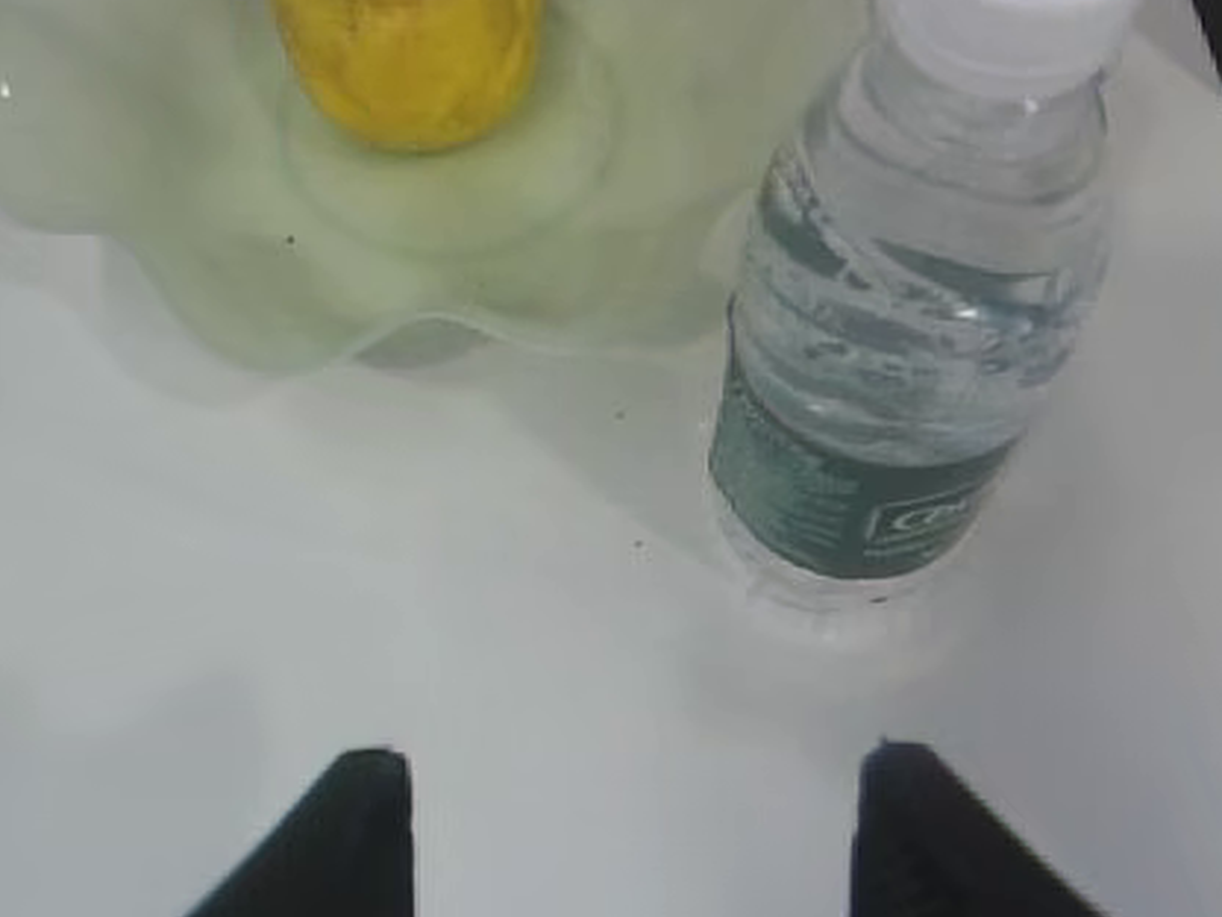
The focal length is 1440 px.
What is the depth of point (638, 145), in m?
0.383
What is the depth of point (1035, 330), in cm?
22.5
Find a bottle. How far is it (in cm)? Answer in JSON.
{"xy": [929, 224], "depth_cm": 21.0}
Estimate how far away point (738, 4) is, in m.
0.381
